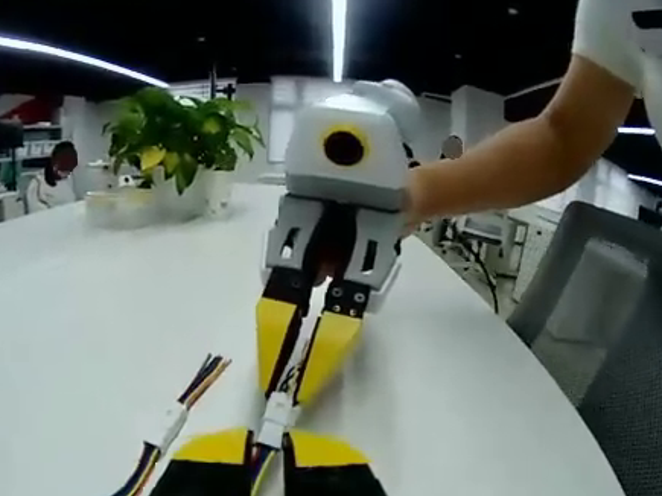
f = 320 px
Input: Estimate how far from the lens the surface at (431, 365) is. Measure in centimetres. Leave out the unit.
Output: 23.9
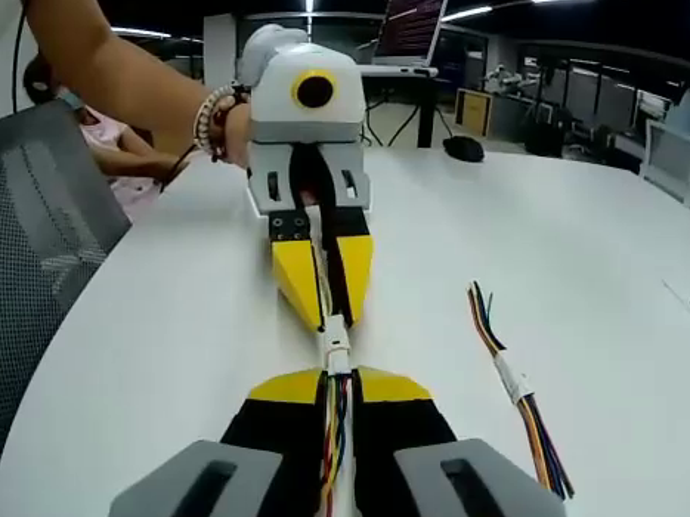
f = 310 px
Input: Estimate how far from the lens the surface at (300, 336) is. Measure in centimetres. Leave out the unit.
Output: 18.3
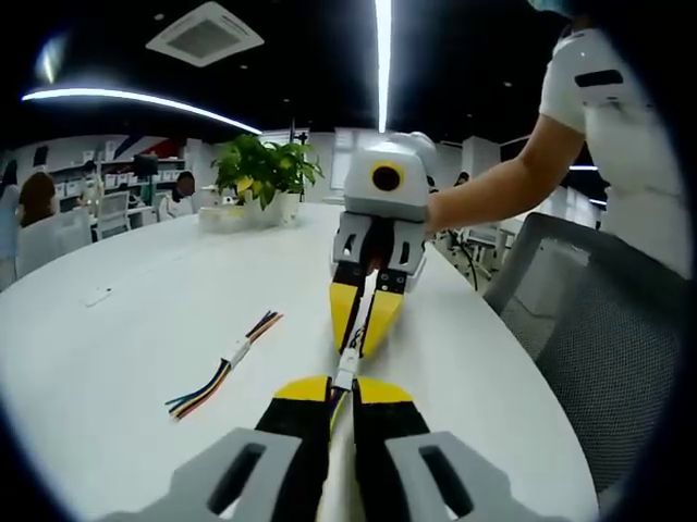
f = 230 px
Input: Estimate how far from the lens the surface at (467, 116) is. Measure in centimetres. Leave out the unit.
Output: 326.1
